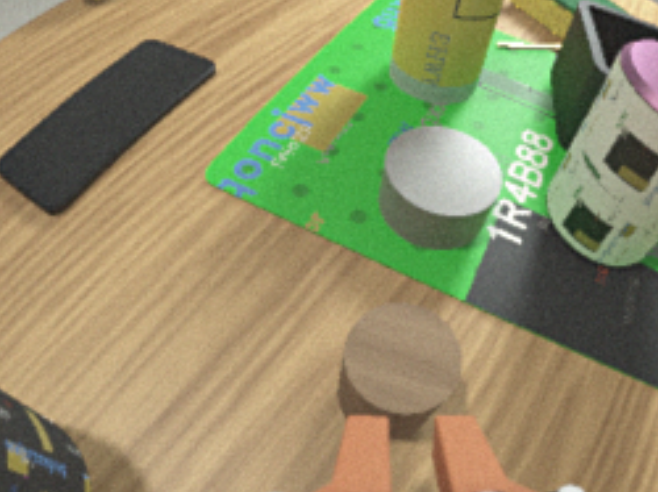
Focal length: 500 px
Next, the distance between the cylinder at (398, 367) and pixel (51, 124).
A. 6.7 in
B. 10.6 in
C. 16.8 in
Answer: B
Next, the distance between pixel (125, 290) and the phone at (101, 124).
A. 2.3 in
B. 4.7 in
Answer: B
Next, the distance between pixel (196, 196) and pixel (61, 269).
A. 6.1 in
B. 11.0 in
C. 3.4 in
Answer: C
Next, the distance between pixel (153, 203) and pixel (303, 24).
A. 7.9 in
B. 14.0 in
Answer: A
